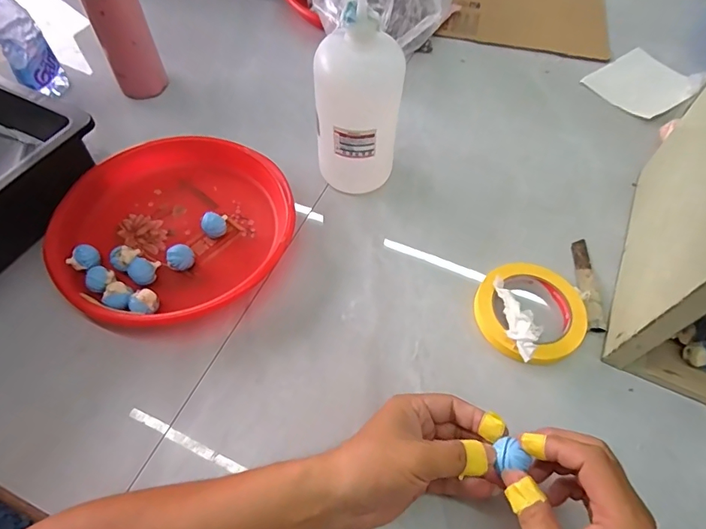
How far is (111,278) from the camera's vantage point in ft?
1.520

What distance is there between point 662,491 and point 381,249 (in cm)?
33.8

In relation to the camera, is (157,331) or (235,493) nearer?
(235,493)

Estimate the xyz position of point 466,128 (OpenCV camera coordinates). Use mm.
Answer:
(156, -188, 624)

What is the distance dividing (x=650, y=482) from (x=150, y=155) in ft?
2.007

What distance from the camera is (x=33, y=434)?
0.411 meters

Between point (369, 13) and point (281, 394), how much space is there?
0.363 meters

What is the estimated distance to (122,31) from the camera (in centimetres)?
56.3

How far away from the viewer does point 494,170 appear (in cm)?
58.2

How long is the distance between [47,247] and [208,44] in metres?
0.397

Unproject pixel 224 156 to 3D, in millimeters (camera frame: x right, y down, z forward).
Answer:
(-157, -131, 549)

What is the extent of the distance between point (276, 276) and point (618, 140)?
495 millimetres

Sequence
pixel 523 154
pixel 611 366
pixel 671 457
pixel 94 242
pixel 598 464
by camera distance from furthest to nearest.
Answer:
pixel 523 154
pixel 94 242
pixel 611 366
pixel 671 457
pixel 598 464

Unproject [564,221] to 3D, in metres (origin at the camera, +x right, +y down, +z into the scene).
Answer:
(0.253, -0.052, 0.540)

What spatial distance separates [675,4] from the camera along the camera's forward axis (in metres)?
0.780

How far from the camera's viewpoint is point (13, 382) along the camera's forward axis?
431mm

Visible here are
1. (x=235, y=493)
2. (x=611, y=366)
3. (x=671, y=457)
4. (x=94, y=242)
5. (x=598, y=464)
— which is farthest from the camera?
(x=94, y=242)

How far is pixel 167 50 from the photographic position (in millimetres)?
665

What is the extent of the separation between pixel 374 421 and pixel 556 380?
195 millimetres

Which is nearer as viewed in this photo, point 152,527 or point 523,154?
point 152,527

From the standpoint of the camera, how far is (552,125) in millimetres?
631

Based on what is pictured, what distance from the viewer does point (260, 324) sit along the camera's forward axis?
46.6cm
